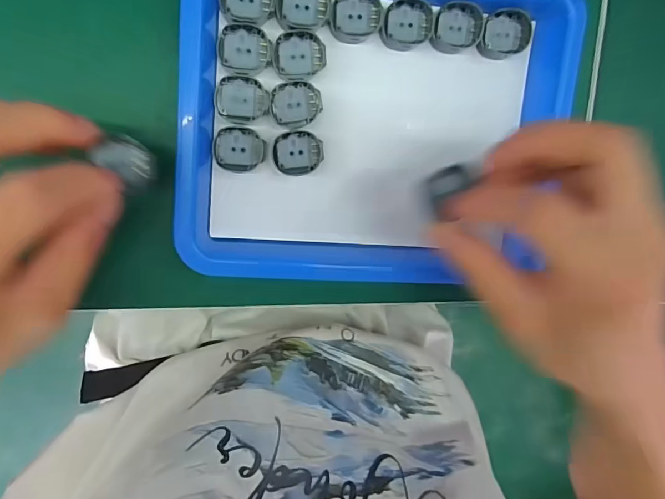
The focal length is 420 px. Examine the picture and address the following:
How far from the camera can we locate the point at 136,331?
0.338 meters

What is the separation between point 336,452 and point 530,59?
0.856 feet

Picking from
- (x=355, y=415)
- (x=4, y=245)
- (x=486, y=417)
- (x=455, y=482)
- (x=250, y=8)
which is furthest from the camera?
(x=486, y=417)

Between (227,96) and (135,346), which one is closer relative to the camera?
(227,96)

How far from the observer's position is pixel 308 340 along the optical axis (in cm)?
30.3

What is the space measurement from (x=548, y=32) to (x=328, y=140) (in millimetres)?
143

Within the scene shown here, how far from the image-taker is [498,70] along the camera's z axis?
252 mm

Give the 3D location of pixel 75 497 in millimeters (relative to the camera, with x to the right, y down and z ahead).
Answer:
(-152, 145, 252)

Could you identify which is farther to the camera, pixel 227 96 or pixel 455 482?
pixel 455 482

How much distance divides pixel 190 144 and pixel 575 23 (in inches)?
8.77

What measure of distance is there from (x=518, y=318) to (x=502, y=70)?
5.98 inches

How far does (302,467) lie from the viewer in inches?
9.26

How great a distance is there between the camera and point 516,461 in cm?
49.4

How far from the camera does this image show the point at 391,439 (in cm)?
28.4

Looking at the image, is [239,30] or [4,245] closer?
[4,245]

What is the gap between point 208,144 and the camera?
22.8cm

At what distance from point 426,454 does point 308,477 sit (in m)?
0.087

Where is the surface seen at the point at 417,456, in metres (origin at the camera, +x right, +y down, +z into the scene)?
(0.052, 0.128, 0.277)

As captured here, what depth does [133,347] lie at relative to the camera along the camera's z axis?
0.339 metres

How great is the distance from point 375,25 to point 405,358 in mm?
234

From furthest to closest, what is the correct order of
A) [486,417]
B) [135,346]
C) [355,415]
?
[486,417] → [135,346] → [355,415]

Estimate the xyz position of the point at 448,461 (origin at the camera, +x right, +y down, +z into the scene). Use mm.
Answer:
(71, 129, 276)

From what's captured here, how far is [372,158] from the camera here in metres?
0.242
